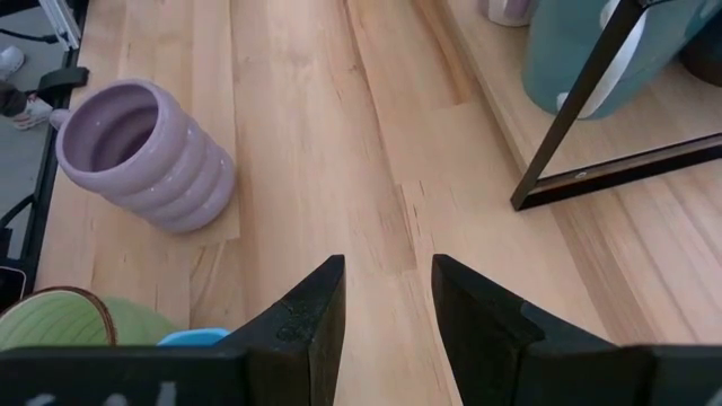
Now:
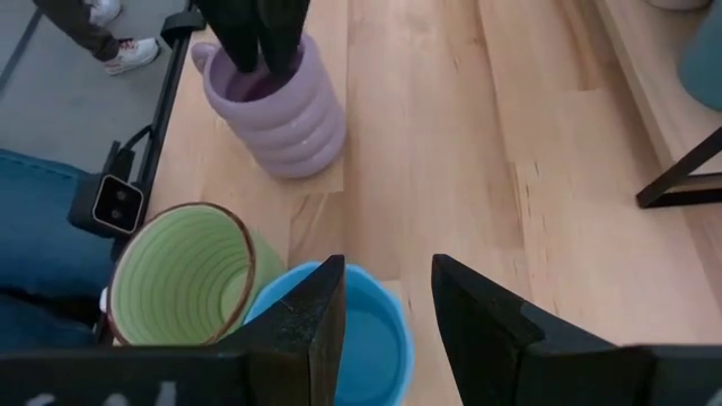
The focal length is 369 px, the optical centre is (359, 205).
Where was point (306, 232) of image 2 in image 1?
[205, 285]
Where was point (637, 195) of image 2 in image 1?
[511, 199]
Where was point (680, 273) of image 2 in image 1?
[555, 267]
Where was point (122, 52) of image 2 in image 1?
[30, 105]
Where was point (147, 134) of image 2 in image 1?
[28, 206]
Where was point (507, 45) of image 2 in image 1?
[384, 69]
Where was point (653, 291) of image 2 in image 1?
[534, 289]
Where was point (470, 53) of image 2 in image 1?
[352, 81]
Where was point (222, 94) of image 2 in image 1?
[85, 164]
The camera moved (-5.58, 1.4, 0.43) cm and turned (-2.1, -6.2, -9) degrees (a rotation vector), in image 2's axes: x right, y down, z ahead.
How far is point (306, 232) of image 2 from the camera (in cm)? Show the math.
In image 1: (205, 285)
Lens distortion: small
Without the rotation = (205, 285) rotated by (2.1, 6.2, 9) degrees = (242, 247)
Shift in x = 242 - 306 = -64 px
Pixels from centre = 242 - 359 = -117 px
Depth = (focal length * move right - pixels from centre * move ahead) / shift = (369 * (-5.58) - (-117) * 0.43) / (-64) = (-2059.02 - (-50.31)) / (-64) = -2008.71 / (-64) = 31.4 cm
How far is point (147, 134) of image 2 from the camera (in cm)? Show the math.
In image 1: (28, 206)
Lens distortion: small
Without the rotation = (28, 206) rotated by (2.1, 6.2, 9) degrees = (97, 148)
Shift in x = 97 - 147 = -50 px
Pixels from centre = 97 - 359 = -262 px
Depth = (focal length * move right - pixels from centre * move ahead) / shift = (369 * (-5.58) - (-262) * 0.43) / (-50) = (-2059.02 - (-112.66)) / (-50) = -1946.36 / (-50) = 38.9 cm
